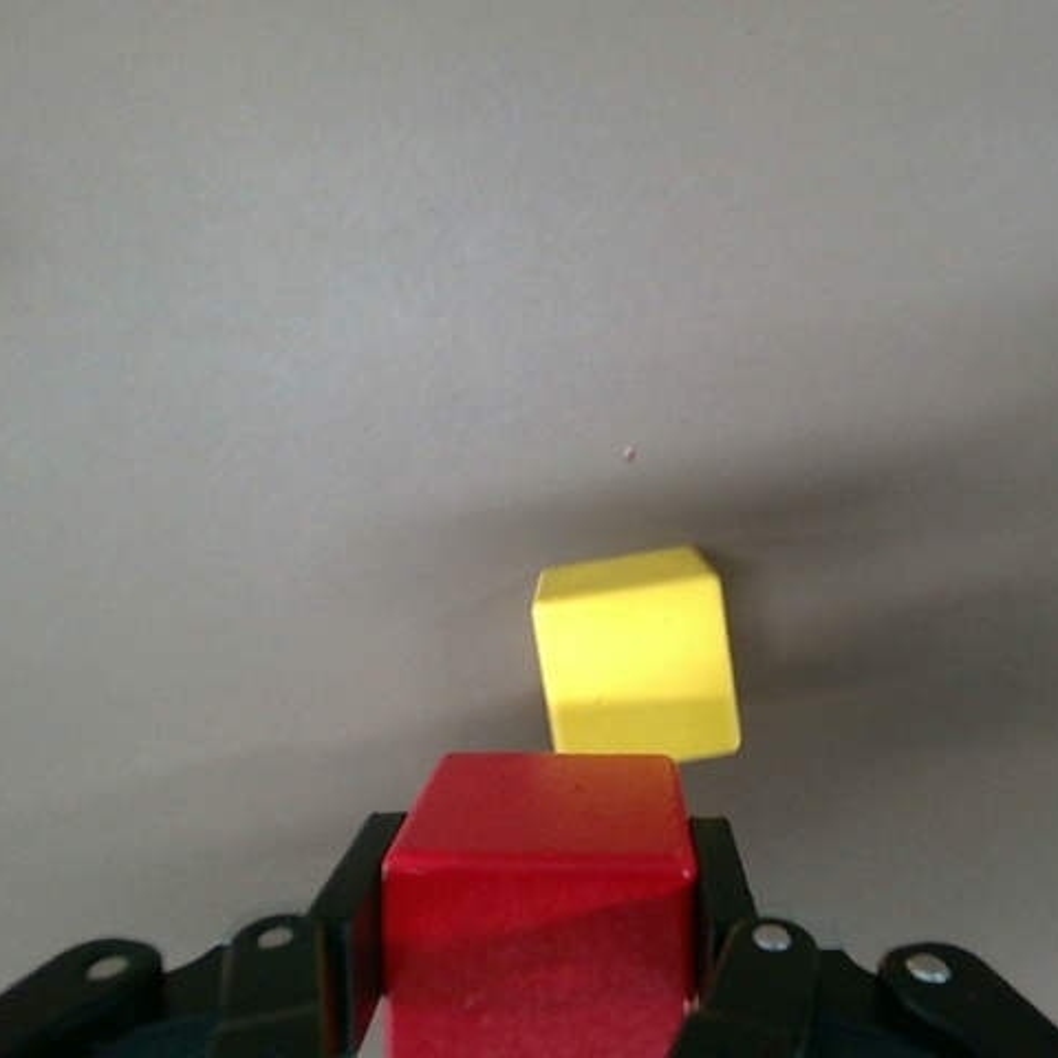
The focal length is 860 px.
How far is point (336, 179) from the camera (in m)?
0.247
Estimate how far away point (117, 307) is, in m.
0.251
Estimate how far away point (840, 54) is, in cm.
24.4
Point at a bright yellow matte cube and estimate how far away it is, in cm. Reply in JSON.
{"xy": [635, 653], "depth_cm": 22.4}
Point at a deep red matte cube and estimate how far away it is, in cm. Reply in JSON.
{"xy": [532, 893], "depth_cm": 12.9}
